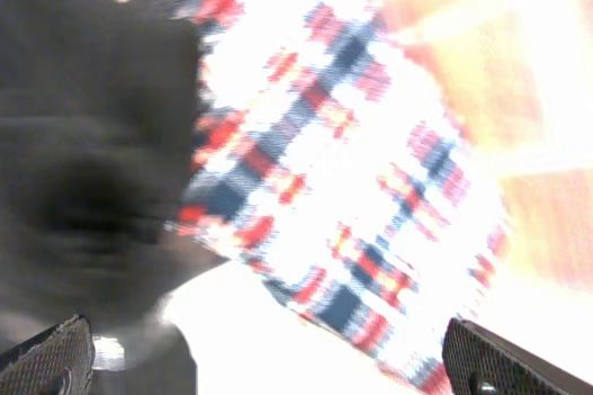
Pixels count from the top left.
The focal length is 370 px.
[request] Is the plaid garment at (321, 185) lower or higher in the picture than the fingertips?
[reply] The plaid garment at (321, 185) is higher in the picture.
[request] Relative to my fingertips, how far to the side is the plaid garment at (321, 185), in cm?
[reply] 1.9 cm to the right, approximately.
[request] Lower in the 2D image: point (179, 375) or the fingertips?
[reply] Point (179, 375) is lower in the 2D image.
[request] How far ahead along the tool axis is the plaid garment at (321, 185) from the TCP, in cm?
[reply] Still 8.0 cm.
